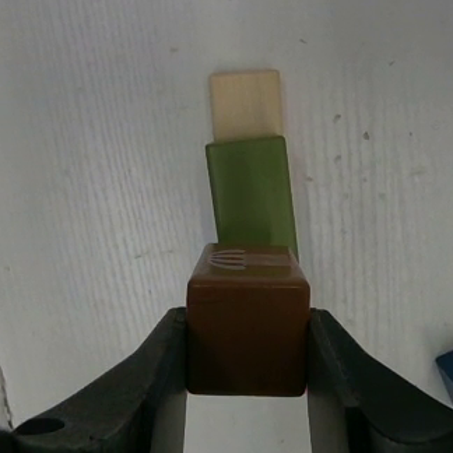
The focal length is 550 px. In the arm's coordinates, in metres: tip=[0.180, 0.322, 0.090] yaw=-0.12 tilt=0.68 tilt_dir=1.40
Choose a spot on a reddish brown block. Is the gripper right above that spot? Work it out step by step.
Reddish brown block: at (248, 291)
Where the gripper would land: (252, 307)
Offset right in the image ~ -0.001 m
Offset up in the image ~ 0.009 m
Image right, in the arm's axes = (cos(yaw), sin(yaw)) = (cos(-0.12), sin(-0.12)) = (0.993, -0.120)
Image up, in the arm's axes = (-sin(yaw), cos(yaw)) = (0.120, 0.993)
Move = offset right * image right + offset up * image up = -0.001 * (0.993, -0.120) + 0.009 * (0.120, 0.993) = (0.000, 0.009) m
New position = tip + move = (0.180, 0.322) + (0.000, 0.009) = (0.180, 0.331) m
Length of the move = sqrt(0.000**2 + 0.009**2) = 0.009 m
Lined up (within 0.02 m)? 0.009 < 0.02, so yes
